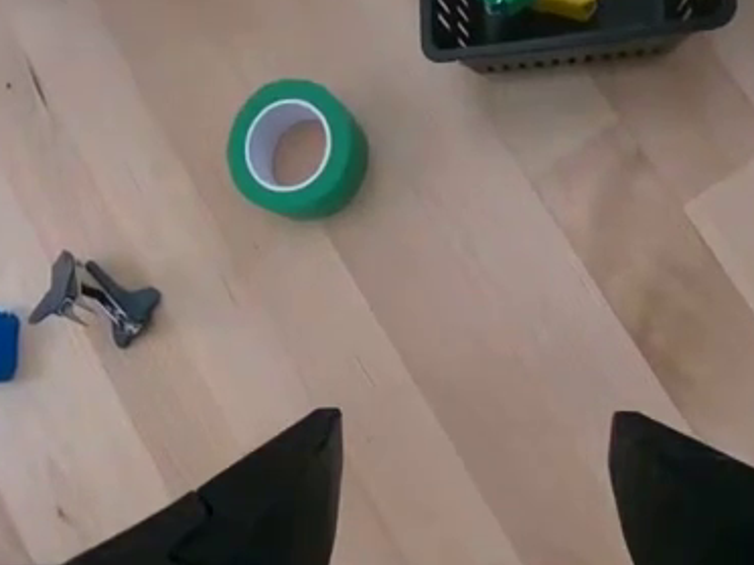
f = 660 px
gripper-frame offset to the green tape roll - left by 7.1 centimetres, up by 4.5 centimetres, forward by 22.0 centimetres
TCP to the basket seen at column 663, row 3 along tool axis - 21.5 centimetres
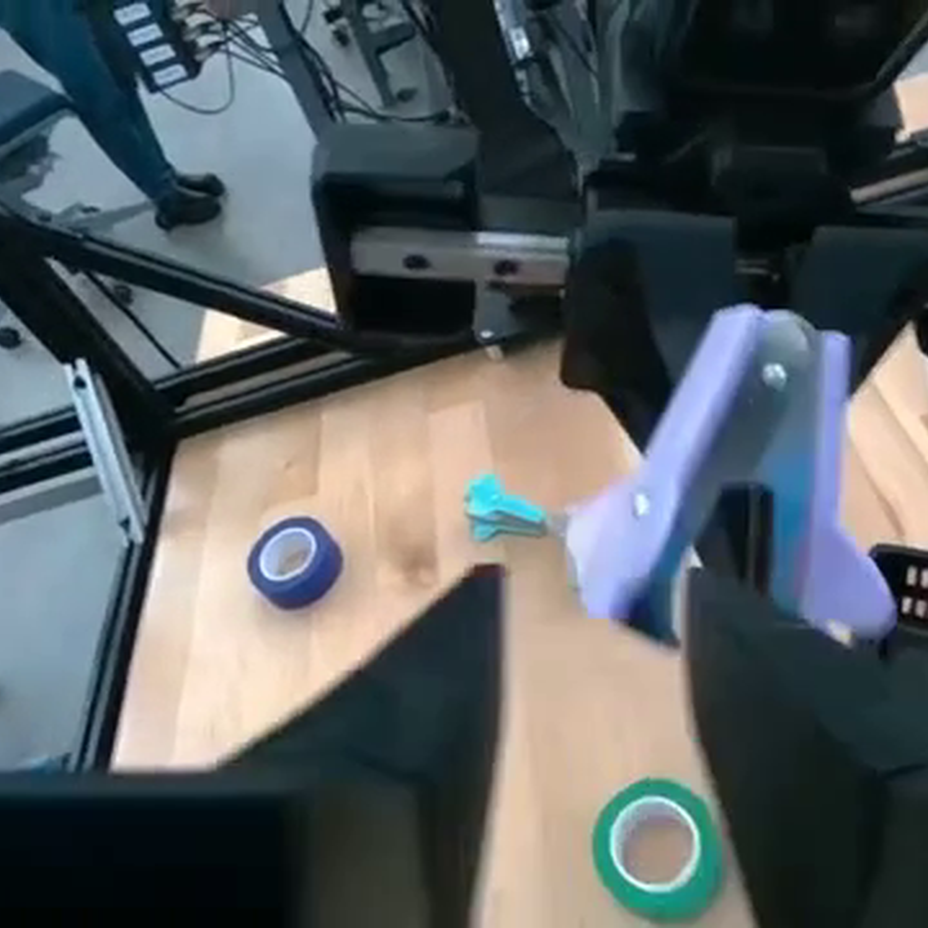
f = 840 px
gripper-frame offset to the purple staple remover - right by 2.9 centimetres, up by 0.9 centimetres, forward by 4.4 centimetres
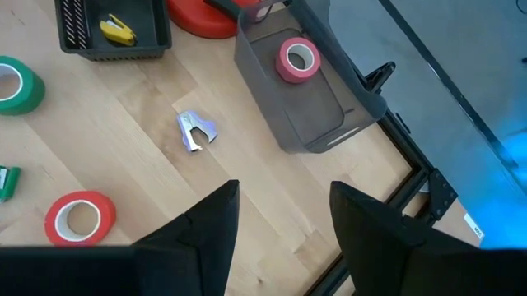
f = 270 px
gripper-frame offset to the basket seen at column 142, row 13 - left by 17.5 centimetres, up by 9.9 centimetres, forward by 30.6 centimetres
